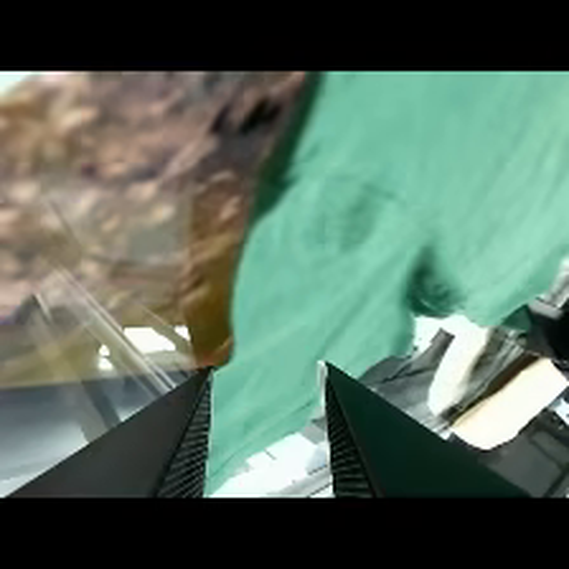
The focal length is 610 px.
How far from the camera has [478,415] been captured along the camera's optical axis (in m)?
0.96

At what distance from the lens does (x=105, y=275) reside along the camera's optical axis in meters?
0.24

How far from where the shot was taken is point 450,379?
72.3 cm

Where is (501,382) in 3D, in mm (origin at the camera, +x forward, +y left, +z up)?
(952, -369, -137)

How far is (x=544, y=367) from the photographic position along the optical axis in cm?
92.6

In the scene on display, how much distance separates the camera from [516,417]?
0.98 meters

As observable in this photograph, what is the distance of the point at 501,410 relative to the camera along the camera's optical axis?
0.96m

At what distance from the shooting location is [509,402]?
0.95 m

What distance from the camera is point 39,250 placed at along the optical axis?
0.694 feet

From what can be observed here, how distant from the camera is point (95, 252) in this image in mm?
229
